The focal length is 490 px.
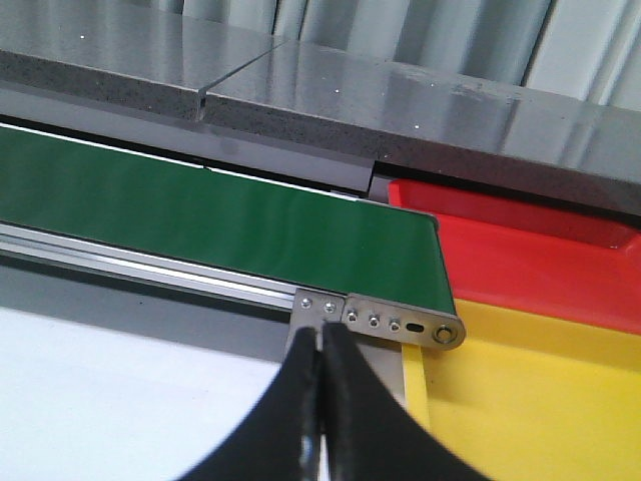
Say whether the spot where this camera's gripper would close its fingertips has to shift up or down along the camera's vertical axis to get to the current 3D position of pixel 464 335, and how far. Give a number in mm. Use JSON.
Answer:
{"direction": "down", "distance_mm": 37}

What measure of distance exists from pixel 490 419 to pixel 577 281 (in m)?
0.272

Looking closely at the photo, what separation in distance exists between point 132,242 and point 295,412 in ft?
0.930

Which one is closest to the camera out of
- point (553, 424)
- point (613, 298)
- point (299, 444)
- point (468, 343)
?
point (299, 444)

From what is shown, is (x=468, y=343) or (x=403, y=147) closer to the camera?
(x=468, y=343)

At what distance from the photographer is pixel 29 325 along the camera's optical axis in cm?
34.6

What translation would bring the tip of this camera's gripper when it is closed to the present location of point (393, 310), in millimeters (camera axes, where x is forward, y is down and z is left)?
(206, 21, -47)

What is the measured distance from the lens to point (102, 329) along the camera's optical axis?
0.356 metres

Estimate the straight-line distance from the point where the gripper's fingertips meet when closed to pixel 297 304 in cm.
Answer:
21.3

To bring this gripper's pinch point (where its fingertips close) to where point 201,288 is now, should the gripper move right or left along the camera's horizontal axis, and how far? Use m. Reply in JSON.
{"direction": "left", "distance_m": 0.080}

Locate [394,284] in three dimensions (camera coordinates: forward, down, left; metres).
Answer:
(0.345, 0.039, -0.054)

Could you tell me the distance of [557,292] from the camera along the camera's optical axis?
514 mm

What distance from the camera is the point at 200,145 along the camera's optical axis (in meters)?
0.644

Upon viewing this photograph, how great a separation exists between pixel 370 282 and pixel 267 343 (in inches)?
3.70

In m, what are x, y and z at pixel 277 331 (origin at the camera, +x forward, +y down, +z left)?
(0.387, 0.080, 0.031)

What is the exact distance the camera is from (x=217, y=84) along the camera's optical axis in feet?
2.118

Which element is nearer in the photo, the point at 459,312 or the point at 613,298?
the point at 459,312

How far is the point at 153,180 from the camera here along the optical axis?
0.420 meters

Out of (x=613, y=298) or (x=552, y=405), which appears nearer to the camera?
(x=552, y=405)

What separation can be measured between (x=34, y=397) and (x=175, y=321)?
104 mm

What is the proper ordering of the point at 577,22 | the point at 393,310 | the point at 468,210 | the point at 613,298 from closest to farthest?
the point at 393,310, the point at 613,298, the point at 468,210, the point at 577,22

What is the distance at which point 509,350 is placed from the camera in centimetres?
41.0

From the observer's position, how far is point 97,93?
61.1 cm

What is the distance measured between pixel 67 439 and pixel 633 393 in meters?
0.403

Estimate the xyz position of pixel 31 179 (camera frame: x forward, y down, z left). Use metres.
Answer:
(0.384, -0.038, 0.220)

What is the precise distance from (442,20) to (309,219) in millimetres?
929

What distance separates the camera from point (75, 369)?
32.0 cm
